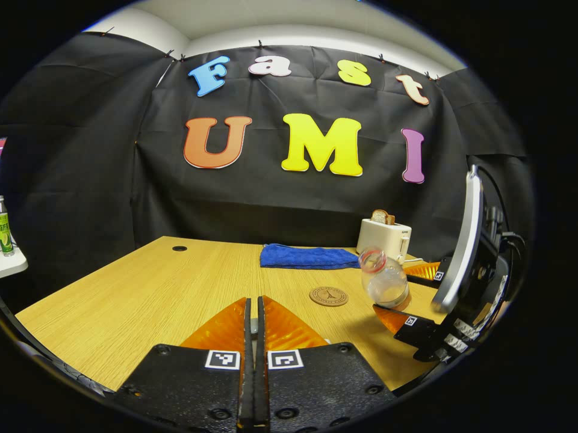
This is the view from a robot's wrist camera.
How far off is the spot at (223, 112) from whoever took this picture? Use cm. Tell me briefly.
73.1 cm or so.

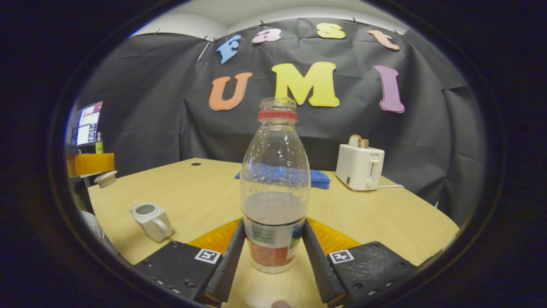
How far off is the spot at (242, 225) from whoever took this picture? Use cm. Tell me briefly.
11.7 cm or so.

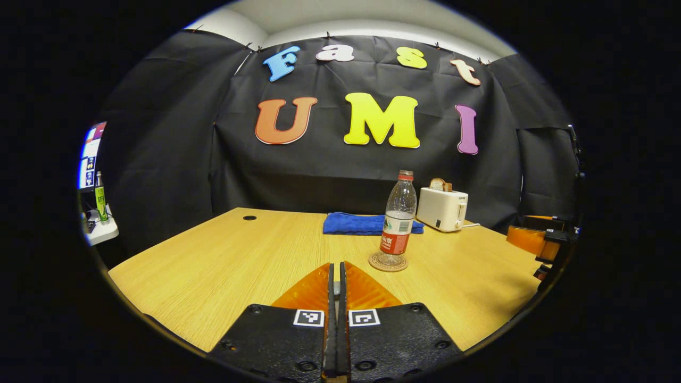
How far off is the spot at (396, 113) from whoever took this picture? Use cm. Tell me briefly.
65.6 cm or so.

